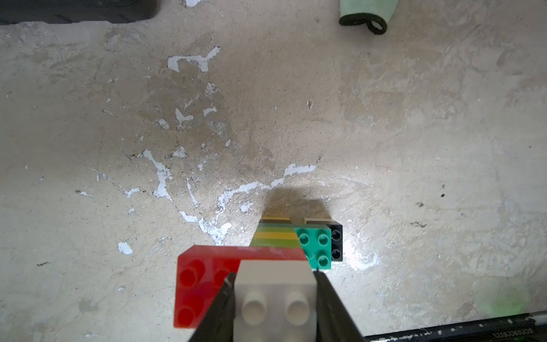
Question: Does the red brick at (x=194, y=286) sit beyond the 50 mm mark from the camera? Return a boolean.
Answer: True

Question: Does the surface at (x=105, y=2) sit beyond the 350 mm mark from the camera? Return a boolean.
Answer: False

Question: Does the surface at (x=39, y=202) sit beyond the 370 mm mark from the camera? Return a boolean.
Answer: False

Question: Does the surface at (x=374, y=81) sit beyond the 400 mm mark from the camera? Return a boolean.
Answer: False

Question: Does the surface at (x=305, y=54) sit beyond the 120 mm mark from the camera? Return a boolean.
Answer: True

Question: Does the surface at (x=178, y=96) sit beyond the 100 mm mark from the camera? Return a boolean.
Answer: True

